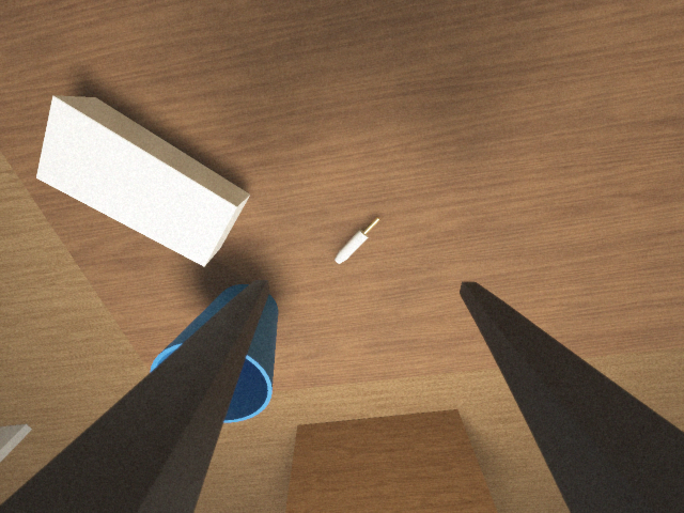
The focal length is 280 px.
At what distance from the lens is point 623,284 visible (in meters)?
0.268

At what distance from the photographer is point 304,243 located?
24.7 cm

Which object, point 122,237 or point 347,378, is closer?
point 122,237

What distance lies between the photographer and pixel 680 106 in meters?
0.199

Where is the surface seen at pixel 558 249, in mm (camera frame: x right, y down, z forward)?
(192, -6, 251)

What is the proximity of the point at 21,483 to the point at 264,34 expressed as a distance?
272.7cm

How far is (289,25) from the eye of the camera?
0.178 metres

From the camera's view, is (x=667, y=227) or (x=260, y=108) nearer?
(x=260, y=108)

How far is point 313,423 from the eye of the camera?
1.374 m

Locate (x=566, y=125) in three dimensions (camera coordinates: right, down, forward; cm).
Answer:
(16.3, -9.5, 20.5)

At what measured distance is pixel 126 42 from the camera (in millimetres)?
182

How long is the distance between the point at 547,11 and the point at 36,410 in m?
2.130

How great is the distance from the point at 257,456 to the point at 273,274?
167.8 centimetres

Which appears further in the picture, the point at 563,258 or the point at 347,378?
the point at 347,378

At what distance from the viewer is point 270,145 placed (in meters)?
0.211

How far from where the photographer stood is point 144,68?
0.188m

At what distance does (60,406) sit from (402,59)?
1943mm
